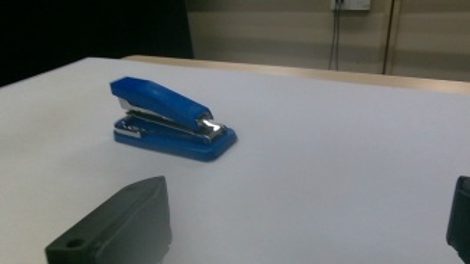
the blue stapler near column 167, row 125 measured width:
5.8 cm
